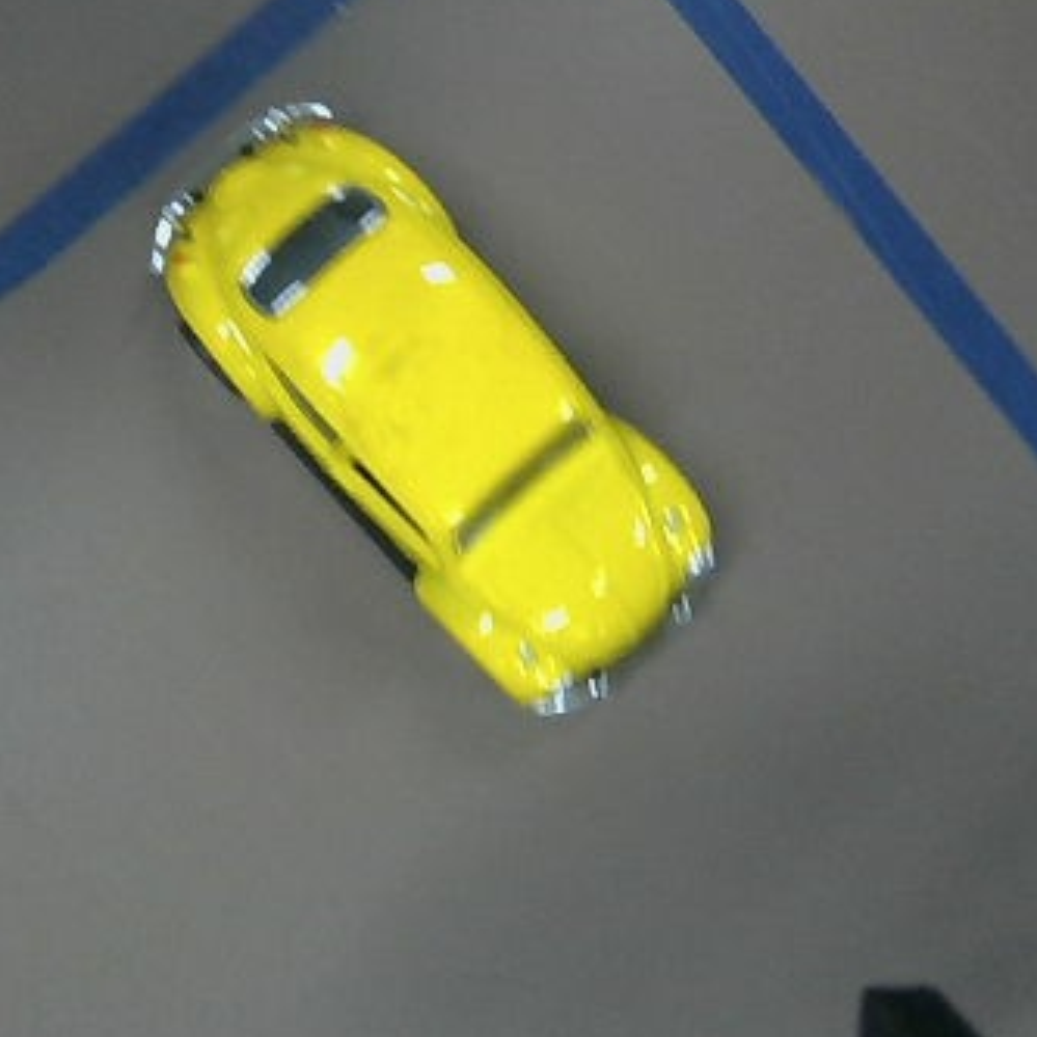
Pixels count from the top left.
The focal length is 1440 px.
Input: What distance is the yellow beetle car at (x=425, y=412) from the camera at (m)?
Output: Its depth is about 0.231 m.
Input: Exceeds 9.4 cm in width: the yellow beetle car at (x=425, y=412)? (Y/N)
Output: N
